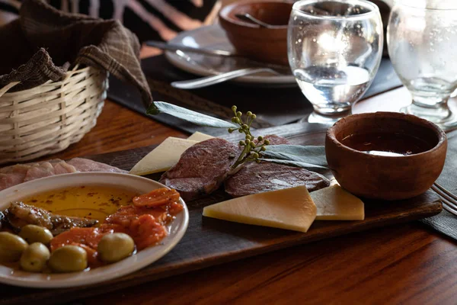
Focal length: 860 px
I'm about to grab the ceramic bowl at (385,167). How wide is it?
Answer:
Approximately 0.095 m.
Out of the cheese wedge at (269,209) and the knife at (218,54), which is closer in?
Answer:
The cheese wedge is the nearer one.
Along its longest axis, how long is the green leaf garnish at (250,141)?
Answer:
Best guess, 0.161 m.
